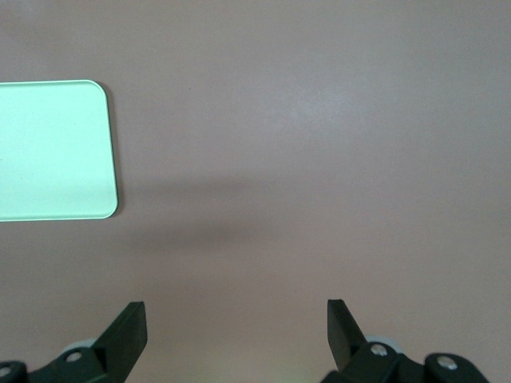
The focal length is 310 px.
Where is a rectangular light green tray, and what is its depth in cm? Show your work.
Location: (57, 175)
Edges: (54, 81), (59, 219)
Size in pixels = sqrt((59 - 54)**2 + (219 - 81)**2) = 138 px
Physical size ~ 26.7 cm
Distance = focal length * physical size / size in pixels = 310 * 26.7 / 138 = 60.0 cm
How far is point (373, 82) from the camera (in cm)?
56.7
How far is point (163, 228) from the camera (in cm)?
62.6
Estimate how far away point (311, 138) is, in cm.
58.8
